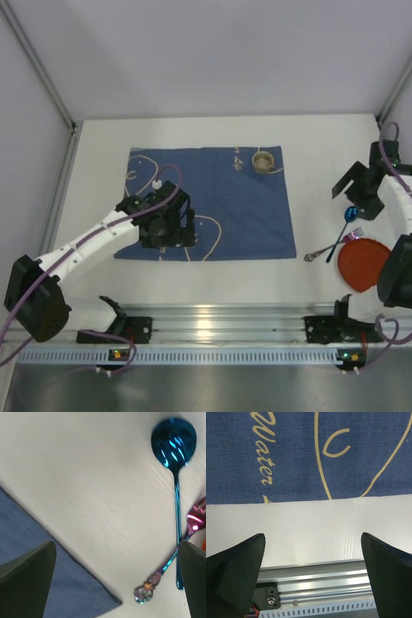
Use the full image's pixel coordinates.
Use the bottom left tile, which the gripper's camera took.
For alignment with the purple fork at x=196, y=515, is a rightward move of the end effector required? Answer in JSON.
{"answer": true}
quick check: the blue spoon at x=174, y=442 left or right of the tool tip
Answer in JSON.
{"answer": "right"}
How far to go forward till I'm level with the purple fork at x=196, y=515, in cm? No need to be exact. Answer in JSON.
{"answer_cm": 7}
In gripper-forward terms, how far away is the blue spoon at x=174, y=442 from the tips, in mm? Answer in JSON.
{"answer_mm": 88}
